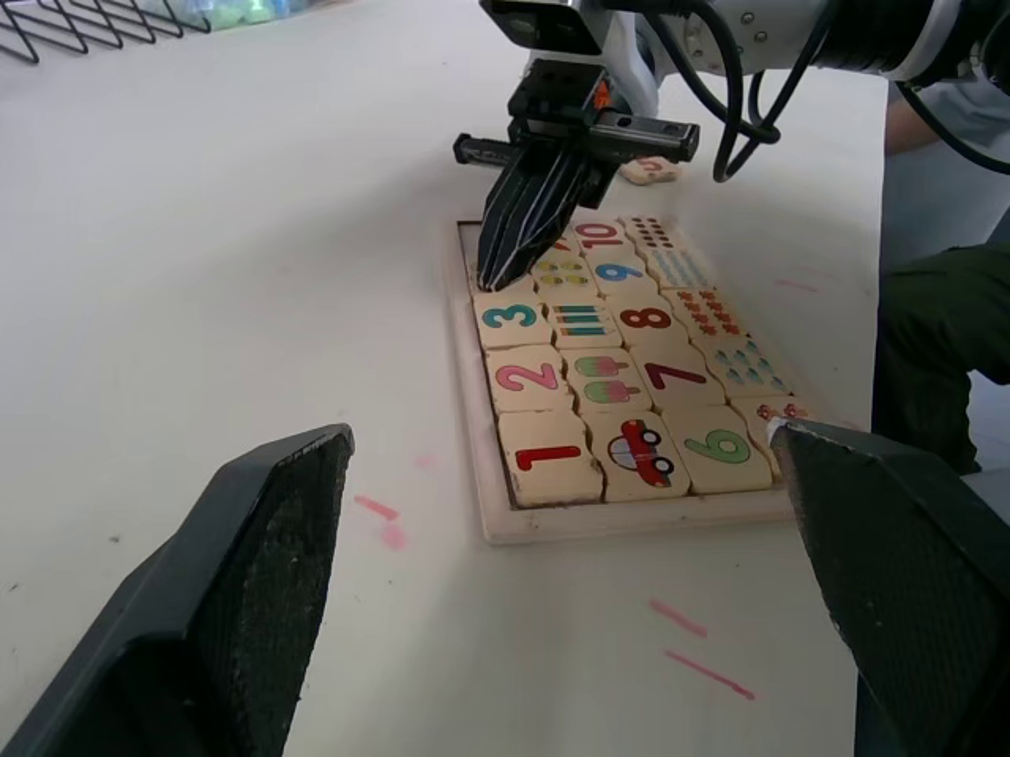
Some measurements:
False or true: from the camera, it is false that the tile at (553, 466) is left of the green digit?
Answer:
False
If the arm slides the tile at (553, 466) to the right in the image, does that move it toward or away from the green digit?
Answer:
Toward
